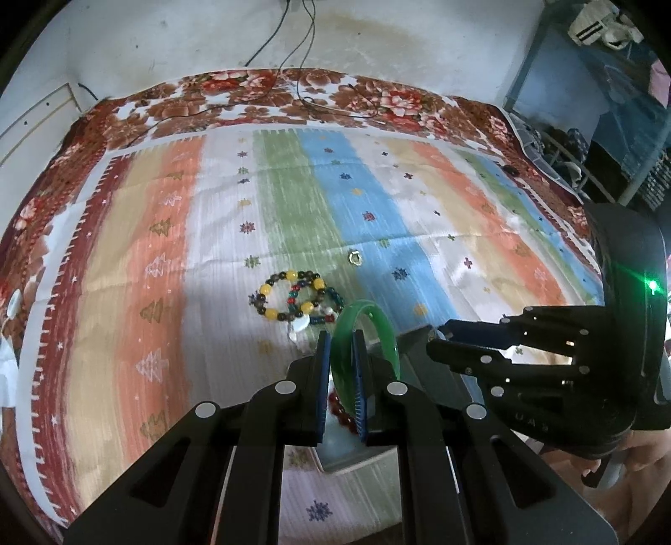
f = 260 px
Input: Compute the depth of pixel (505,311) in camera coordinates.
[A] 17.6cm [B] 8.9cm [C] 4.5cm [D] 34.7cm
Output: D
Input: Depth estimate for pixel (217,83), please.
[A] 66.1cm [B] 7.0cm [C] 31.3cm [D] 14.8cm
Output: A
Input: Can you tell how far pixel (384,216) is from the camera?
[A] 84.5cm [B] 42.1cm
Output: B
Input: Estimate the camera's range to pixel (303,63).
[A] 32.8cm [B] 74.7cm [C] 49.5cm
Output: B
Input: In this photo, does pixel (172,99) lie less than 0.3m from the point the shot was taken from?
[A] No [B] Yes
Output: A
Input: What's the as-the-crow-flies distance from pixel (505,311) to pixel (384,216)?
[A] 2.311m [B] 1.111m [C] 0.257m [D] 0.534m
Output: C
